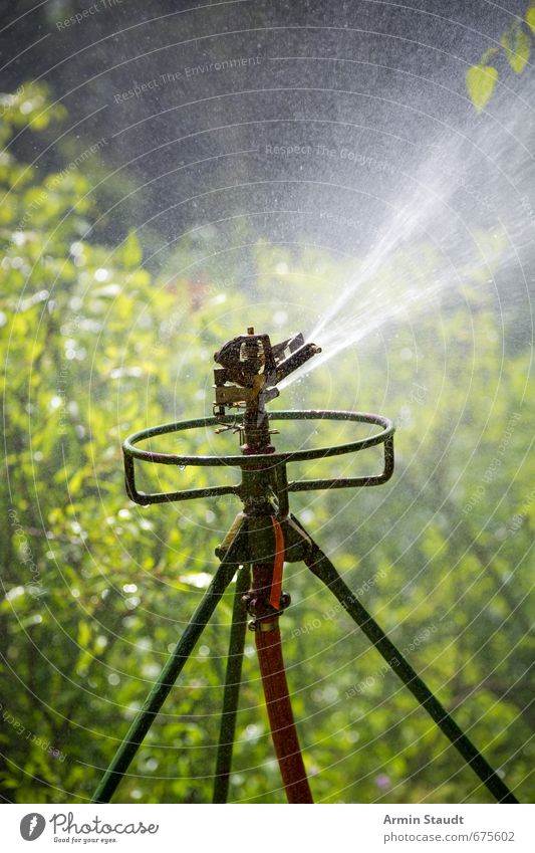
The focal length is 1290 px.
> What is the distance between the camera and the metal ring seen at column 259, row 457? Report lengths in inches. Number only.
44.7
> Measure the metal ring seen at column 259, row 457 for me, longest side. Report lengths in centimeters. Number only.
24.2
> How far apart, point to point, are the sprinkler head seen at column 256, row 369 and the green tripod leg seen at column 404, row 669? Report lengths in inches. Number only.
13.0
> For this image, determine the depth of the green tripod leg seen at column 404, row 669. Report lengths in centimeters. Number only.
125.2
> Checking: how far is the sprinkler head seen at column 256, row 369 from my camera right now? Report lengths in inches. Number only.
46.2
